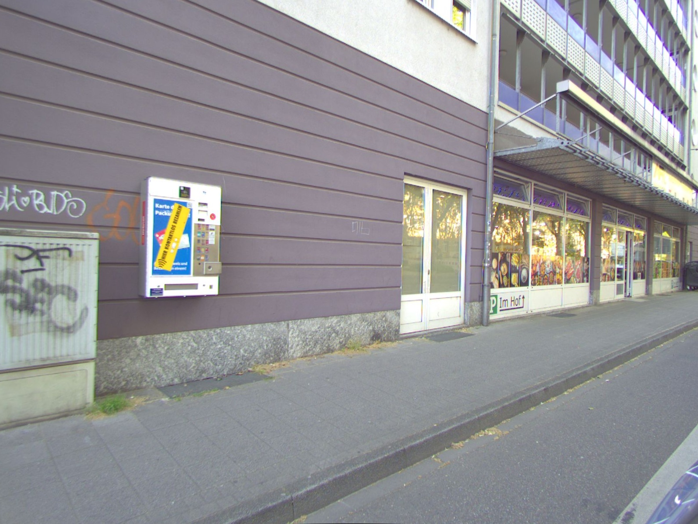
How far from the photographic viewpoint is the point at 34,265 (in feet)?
10.5

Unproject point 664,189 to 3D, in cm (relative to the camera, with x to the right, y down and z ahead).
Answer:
(882, -194, 1201)

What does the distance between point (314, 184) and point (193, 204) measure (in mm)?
1702

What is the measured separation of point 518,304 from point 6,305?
8809 mm

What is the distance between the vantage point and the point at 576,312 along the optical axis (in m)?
10.5

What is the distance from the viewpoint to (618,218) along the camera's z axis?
14.2 meters

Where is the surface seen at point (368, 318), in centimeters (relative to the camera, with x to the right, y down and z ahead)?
(28, 77, 609)

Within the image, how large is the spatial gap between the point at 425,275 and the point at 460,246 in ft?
3.81

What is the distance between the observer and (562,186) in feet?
35.7

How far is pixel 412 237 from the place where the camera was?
6.94 meters

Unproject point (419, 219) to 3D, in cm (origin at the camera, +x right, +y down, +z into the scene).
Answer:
(116, -67, 706)

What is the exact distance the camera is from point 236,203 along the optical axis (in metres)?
4.65

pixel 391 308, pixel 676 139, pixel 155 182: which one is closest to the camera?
pixel 155 182

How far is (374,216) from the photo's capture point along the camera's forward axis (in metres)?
6.10

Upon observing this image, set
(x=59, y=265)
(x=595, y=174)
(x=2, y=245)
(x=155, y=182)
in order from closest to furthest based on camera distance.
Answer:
(x=2, y=245) < (x=59, y=265) < (x=155, y=182) < (x=595, y=174)

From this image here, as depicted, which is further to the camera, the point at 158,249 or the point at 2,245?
the point at 158,249

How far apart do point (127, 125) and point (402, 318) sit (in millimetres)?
4525

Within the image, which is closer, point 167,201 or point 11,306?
point 11,306

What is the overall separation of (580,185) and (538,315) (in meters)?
4.08

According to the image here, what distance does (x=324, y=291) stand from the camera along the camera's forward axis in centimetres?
552

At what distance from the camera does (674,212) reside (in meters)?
17.6

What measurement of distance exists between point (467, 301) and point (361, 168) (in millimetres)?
3460
